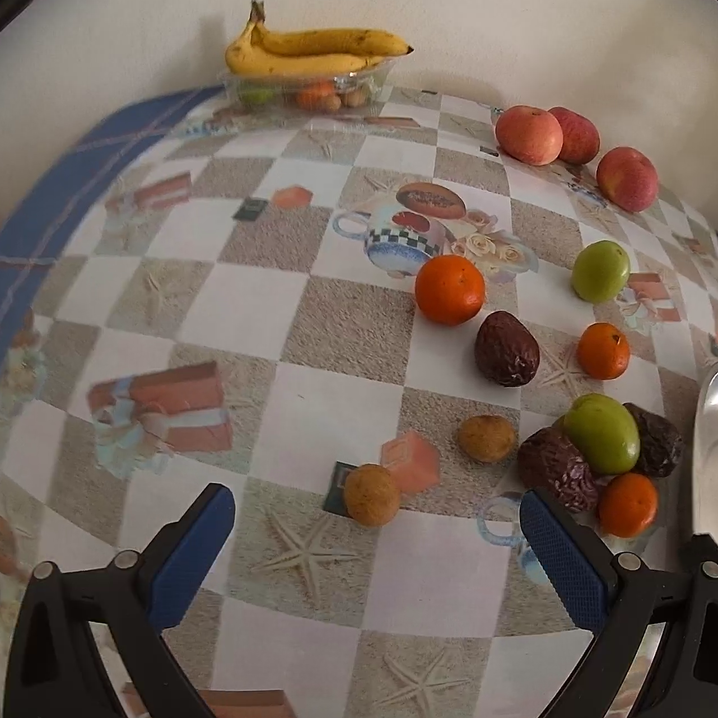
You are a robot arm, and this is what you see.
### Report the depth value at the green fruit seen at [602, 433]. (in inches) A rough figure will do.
6 inches

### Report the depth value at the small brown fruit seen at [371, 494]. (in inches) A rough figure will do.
5 inches

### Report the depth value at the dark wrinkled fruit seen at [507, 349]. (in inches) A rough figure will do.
6 inches

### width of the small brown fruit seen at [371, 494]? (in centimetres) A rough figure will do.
2 centimetres

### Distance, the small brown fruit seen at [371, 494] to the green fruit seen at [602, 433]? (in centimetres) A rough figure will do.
12 centimetres

